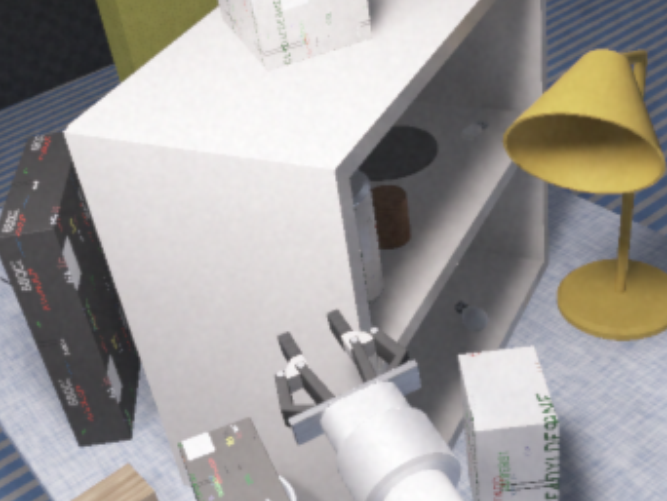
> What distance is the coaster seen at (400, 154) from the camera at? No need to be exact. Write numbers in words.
one thousand thirteen millimetres
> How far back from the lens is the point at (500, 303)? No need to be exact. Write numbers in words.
one thousand one hundred twelve millimetres
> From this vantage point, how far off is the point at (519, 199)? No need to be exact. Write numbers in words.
one thousand one hundred twenty-six millimetres
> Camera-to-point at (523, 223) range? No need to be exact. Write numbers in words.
one thousand one hundred forty-two millimetres
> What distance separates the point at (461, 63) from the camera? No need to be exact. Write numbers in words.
one thousand fifty-five millimetres
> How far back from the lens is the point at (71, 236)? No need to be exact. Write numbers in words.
nine hundred twenty-five millimetres
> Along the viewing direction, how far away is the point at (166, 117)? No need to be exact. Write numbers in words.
seven hundred thirty-one millimetres
